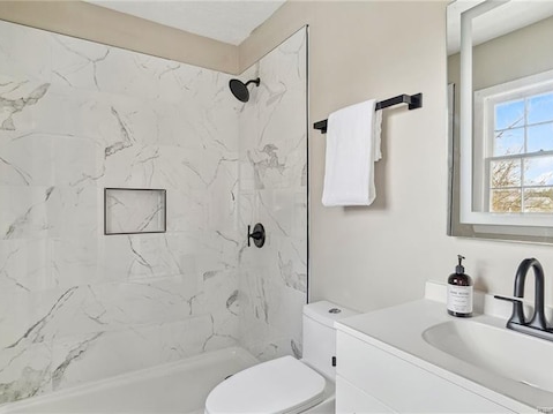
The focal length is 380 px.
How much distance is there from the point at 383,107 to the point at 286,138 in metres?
0.75

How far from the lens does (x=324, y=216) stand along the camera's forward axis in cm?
181

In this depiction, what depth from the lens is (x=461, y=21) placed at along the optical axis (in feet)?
4.02

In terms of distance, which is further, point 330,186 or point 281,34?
point 281,34

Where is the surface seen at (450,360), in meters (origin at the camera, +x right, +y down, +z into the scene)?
(0.38, 0.33, 0.81)

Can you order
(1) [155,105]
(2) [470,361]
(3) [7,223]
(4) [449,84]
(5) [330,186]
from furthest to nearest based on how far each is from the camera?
(1) [155,105], (3) [7,223], (5) [330,186], (4) [449,84], (2) [470,361]

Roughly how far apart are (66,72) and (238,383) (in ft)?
5.91

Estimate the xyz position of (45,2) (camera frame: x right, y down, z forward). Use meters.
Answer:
(-1.20, -1.06, 2.03)

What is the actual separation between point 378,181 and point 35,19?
1920mm

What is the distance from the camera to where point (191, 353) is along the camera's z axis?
242 cm

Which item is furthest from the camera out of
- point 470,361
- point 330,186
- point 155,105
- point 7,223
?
point 155,105

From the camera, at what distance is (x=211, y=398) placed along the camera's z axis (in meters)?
1.42

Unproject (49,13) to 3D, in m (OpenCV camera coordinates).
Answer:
(-1.19, -1.01, 2.04)

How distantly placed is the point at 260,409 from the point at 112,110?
5.68 ft

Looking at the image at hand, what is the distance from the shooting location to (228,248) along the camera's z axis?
99.4 inches

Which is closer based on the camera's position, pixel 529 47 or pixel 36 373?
pixel 529 47

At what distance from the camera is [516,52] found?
1.10m

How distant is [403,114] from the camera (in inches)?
55.5

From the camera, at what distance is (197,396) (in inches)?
89.6

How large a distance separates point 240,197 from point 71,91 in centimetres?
112

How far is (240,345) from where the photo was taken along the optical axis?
2.55 metres

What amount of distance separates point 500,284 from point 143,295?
6.15ft

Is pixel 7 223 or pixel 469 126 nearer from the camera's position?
pixel 469 126
